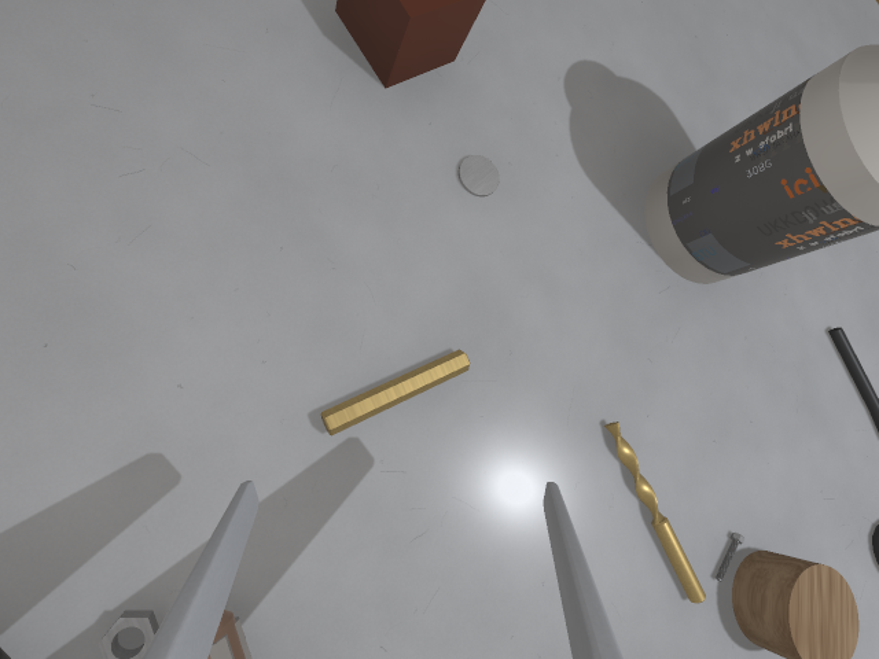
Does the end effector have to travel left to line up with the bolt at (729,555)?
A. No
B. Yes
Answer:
A
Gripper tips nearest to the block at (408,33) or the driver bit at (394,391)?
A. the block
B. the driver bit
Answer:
B
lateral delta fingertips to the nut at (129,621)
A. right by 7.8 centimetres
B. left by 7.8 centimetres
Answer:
B
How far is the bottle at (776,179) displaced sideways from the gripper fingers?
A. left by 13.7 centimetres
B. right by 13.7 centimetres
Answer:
B
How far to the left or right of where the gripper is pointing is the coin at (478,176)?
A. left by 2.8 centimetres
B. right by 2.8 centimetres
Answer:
B
